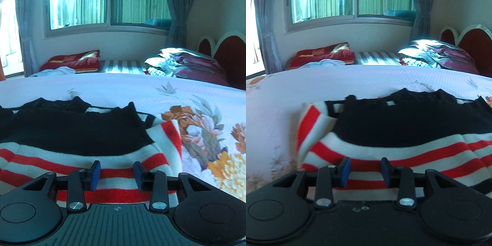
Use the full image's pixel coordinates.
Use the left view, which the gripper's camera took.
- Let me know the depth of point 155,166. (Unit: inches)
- approximately 6.2 in
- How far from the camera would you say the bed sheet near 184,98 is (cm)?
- approximately 32.4 cm
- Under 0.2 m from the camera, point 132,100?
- nope
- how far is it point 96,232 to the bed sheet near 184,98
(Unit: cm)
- approximately 34.3 cm
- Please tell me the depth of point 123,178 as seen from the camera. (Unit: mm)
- approximately 147 mm
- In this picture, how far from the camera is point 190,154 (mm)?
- approximately 197 mm
